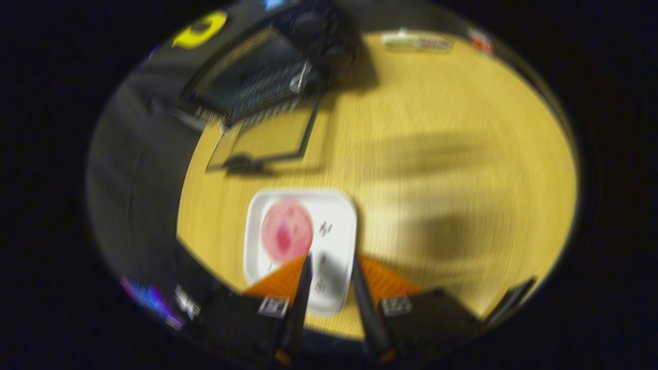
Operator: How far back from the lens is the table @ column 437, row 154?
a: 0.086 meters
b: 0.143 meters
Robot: b
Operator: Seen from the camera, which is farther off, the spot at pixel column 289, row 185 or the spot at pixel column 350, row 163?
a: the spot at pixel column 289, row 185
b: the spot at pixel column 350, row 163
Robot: a
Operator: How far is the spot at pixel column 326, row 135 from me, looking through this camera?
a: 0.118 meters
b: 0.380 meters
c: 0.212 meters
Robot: c
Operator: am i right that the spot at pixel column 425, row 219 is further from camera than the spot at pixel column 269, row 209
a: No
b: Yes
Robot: a
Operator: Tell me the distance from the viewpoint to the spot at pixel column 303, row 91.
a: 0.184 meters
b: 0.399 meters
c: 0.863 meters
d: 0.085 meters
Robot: a
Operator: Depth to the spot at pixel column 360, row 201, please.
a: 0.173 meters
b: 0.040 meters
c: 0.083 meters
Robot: a
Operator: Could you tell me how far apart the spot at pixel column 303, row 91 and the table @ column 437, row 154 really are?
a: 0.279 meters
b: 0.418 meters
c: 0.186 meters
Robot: c
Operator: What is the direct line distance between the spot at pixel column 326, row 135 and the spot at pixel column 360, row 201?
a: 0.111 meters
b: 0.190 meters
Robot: a
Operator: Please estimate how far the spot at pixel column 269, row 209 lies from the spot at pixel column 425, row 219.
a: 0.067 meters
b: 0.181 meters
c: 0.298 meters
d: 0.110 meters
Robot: b
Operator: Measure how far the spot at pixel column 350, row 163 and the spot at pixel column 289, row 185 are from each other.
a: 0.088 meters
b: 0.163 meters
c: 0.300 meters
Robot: a
